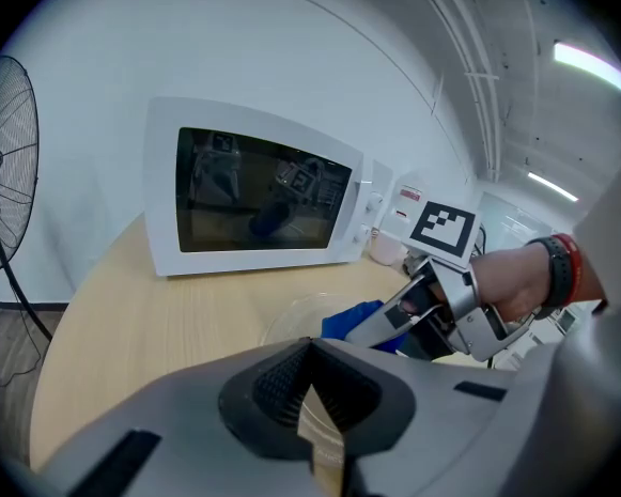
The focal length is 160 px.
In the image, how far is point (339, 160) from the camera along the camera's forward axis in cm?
25.6

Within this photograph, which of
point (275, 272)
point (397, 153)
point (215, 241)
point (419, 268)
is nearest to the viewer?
point (419, 268)

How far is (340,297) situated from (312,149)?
25.7 centimetres

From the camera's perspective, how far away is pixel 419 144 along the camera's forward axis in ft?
4.44

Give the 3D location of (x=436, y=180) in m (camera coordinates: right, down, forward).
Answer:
(1.717, -0.956, 1.805)

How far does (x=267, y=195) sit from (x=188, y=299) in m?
0.20

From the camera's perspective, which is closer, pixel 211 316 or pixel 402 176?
pixel 211 316

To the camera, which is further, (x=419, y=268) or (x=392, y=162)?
(x=392, y=162)

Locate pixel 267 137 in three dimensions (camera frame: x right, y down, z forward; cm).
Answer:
(-5.6, -14.7, 18.7)

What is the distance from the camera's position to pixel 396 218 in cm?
147.4

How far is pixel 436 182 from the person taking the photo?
183.1 cm

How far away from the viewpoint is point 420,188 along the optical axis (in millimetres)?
1302

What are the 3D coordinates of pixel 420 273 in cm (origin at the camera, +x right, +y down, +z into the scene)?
(10.4, 2.2, 13.5)

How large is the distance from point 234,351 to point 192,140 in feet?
0.82

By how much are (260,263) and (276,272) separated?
0.153 feet

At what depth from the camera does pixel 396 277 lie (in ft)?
1.43

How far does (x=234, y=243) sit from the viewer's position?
0.24m

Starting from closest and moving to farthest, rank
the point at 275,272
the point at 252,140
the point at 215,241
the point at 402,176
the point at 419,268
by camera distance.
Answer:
the point at 419,268 < the point at 252,140 < the point at 215,241 < the point at 275,272 < the point at 402,176

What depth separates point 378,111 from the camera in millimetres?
986

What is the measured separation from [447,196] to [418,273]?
124.21 inches

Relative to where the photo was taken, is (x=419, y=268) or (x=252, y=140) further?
(x=252, y=140)

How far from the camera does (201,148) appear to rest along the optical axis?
0.514 feet

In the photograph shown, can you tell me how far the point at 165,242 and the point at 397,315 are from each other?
0.973 feet
